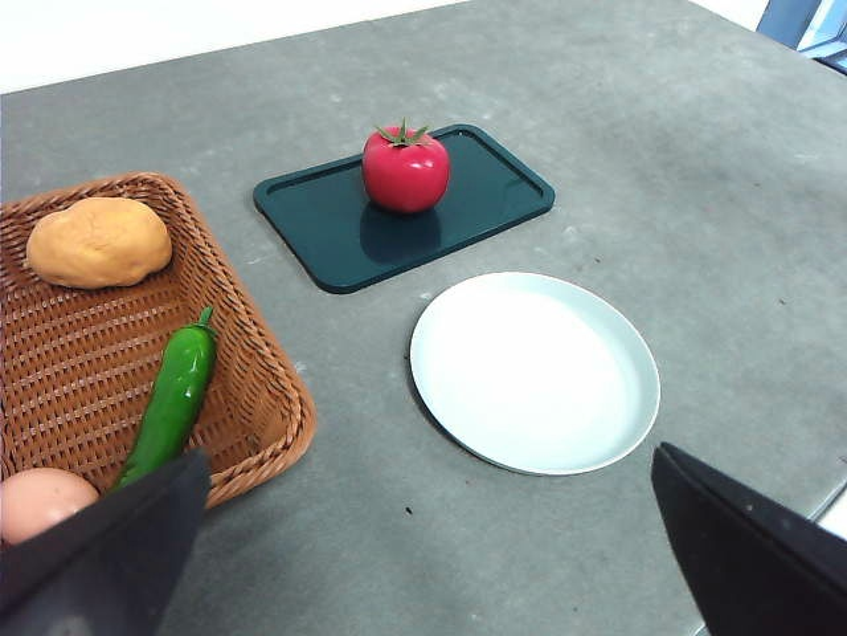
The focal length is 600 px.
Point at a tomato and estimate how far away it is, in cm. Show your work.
Location: (406, 171)
Opposite edges: (361, 167), (450, 167)
Span in pixels = 450 − 361 = 89 px
Physical span ≈ 8.0 cm
Distance from the camera = focal length × physical span / span in pixels = 600 × 8.0 / 89 = 53.9 cm
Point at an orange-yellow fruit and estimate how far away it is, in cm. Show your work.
Location: (99, 241)
Opposite edges: (98, 198), (98, 288)
Span in pixels = 288 − 198 = 90 px
Physical span ≈ 6.4 cm
Distance from the camera = focal length × physical span / span in pixels = 600 × 6.4 / 90 = 42.7 cm
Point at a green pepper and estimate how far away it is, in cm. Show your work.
Location: (174, 399)
Opposite edges: (151, 394), (198, 411)
Span in pixels = √((198 − 151)² + (411 − 394)²) = 50 px
Physical span ≈ 3.0 cm
Distance from the camera = focal length × physical span / span in pixels = 600 × 3.0 / 50 = 36.0 cm
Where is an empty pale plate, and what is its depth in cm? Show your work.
Location: (532, 372)
Opposite edges: (410, 373), (658, 373)
Span in pixels = 658 − 410 = 248 px
Physical span ≈ 18.8 cm
Distance from the camera = focal length × physical span / span in pixels = 600 × 18.8 / 248 = 45.5 cm
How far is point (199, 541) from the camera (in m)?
0.36
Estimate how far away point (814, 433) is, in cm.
45.7
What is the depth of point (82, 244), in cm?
41.7
